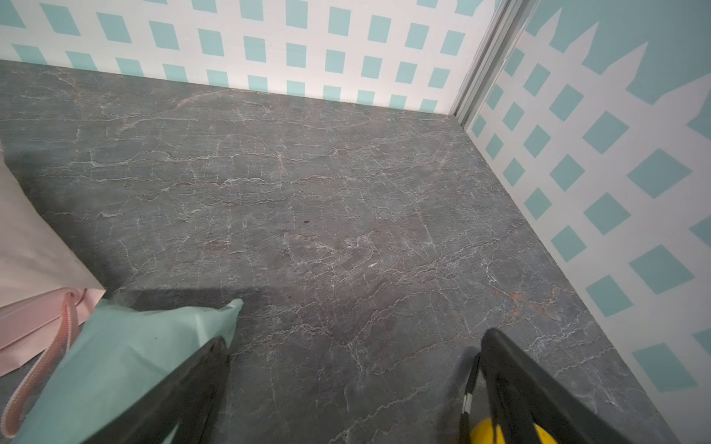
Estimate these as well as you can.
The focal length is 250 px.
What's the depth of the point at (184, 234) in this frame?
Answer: 8.0 in
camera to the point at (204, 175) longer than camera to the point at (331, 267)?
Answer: yes
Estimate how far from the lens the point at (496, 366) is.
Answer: 3.3 in
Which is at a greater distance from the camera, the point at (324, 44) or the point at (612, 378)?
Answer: the point at (324, 44)
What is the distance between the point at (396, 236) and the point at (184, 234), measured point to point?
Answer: 7.3 in
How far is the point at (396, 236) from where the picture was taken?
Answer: 9.5 in
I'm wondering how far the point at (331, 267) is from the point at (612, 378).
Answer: 9.1 in
